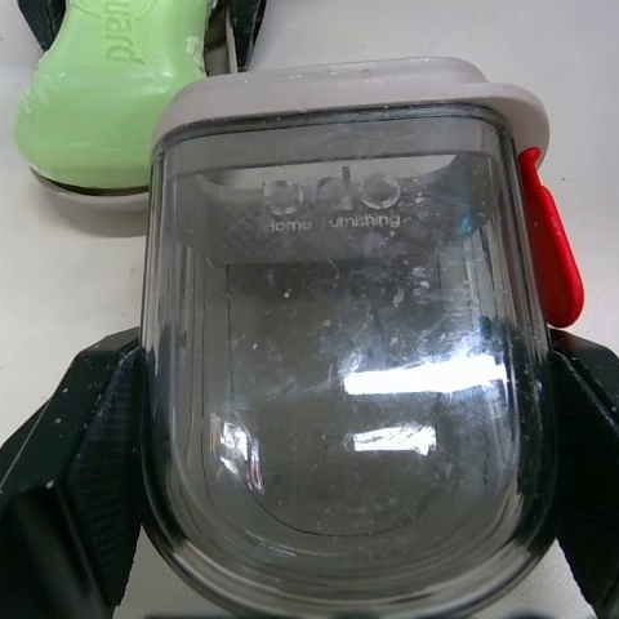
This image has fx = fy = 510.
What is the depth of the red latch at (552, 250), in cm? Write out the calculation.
Real span ≈ 3.3 cm
Endpoints: (530, 148), (569, 326)
Apparent span = √((569 − 530)² + (326 − 148)²) = 182 px
Distance = focal length × real span / apparent span = 510 × 3.3 / 182 = 9.2 cm
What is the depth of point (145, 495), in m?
0.076
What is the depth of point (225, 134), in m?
0.088
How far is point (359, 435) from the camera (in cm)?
7.3
